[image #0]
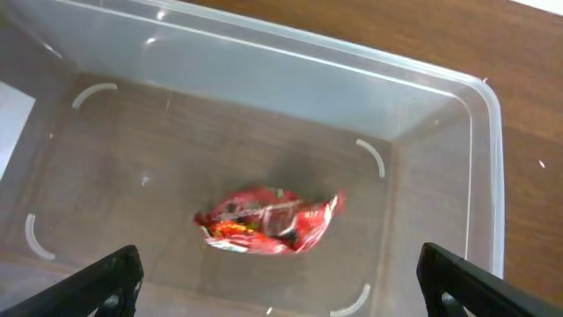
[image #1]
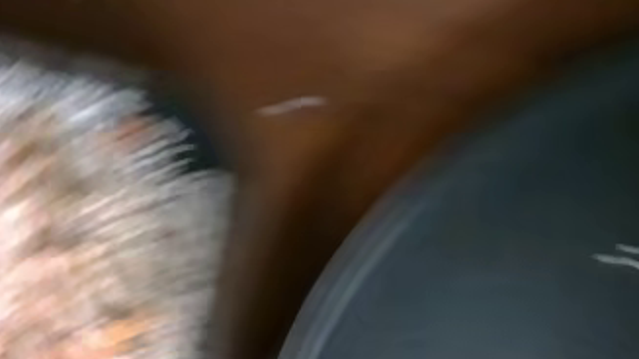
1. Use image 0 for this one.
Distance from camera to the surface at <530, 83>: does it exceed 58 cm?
No.
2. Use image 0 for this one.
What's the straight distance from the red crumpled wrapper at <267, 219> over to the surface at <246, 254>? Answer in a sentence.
A straight line from the red crumpled wrapper at <267, 219> to the surface at <246, 254> would be 5.1 cm long.
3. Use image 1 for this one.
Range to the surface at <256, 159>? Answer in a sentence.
The surface at <256, 159> has a depth from the camera of 21.7 cm.
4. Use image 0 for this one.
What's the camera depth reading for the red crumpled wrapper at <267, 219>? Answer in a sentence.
The distance from the camera to the red crumpled wrapper at <267, 219> is 19.6 cm.
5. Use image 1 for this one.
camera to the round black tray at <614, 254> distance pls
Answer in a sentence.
From where the picture was taken, the round black tray at <614, 254> is about 22.7 cm away.
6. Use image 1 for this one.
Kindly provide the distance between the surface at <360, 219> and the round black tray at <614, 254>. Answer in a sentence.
Measured in 3D, the distance from the surface at <360, 219> to the round black tray at <614, 254> is 9.2 cm.
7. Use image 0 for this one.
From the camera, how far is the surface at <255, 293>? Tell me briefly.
The depth of the surface at <255, 293> is 22.3 cm.
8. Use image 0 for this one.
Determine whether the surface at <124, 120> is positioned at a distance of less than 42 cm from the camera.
Yes.
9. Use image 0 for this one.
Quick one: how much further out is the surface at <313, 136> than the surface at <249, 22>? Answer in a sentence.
Taking the surface at <249, 22> as the reference, the surface at <313, 136> is farther away by 8.3 cm.
